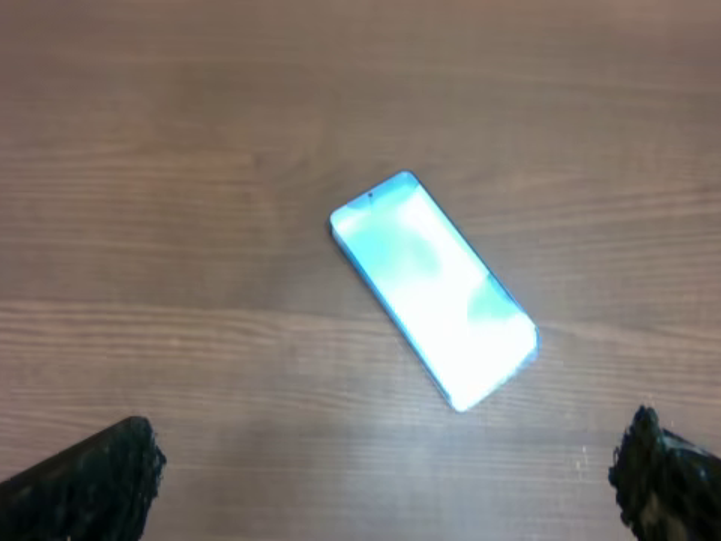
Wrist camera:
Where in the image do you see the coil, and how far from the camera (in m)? This photo doesn't show any coil.
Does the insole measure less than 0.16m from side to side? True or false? This photo doesn't show any insole.
